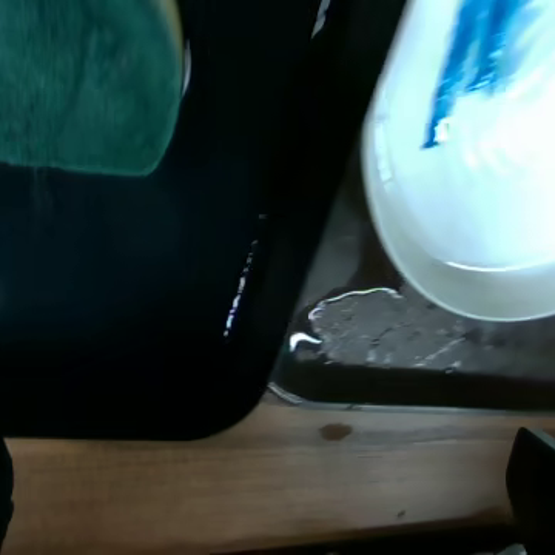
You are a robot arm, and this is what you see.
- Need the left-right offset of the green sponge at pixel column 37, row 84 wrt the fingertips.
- Roughly 5.2 cm left.
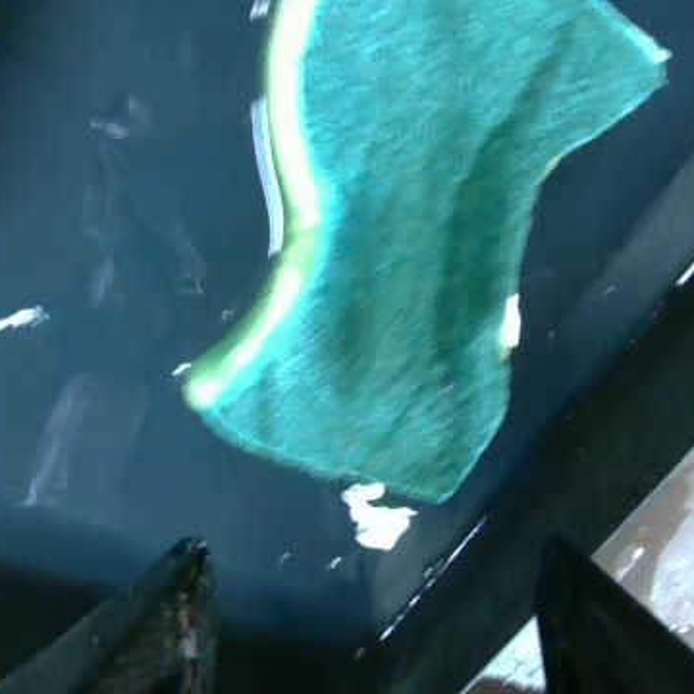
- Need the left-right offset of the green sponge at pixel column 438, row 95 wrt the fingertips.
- Roughly 1.2 cm right.
